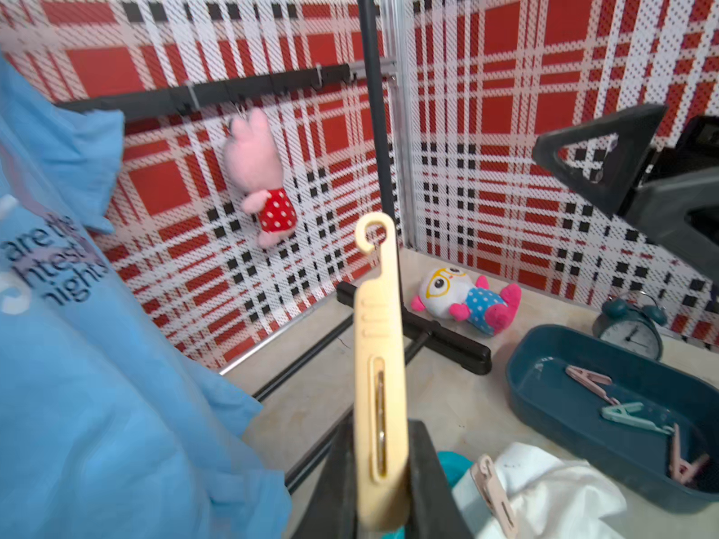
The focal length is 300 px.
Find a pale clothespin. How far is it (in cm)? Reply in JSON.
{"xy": [681, 468], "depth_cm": 36.7}
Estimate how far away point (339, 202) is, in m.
0.762
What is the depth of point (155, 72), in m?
0.436
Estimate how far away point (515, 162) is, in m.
0.667
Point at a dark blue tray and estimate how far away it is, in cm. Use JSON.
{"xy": [550, 349], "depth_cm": 51.8}
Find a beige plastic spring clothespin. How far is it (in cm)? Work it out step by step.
Location: (379, 352)
Edge pixels: (355, 372), (404, 371)
Size in the image = √((404 − 355)² + (372 − 371)²) = 49 px
True size ≈ 1.3 cm
Depth = focal length × true size / size in the image = 300 × 1.3 / 49 = 8.0 cm
